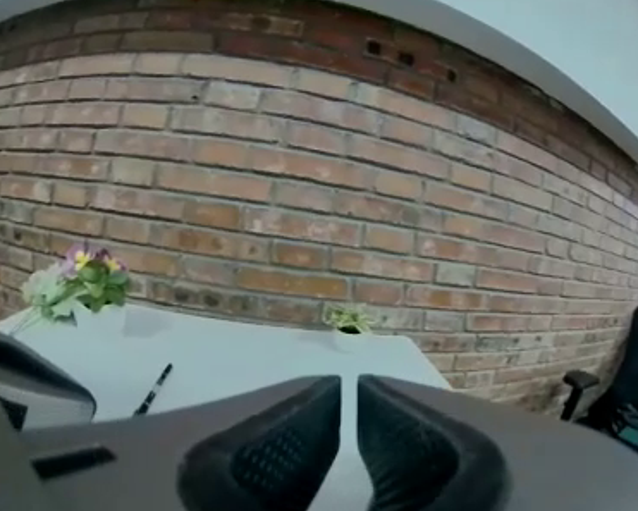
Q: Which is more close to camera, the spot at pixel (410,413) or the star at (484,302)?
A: No star visible.
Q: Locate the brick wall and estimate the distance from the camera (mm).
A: (305,188), 503 mm
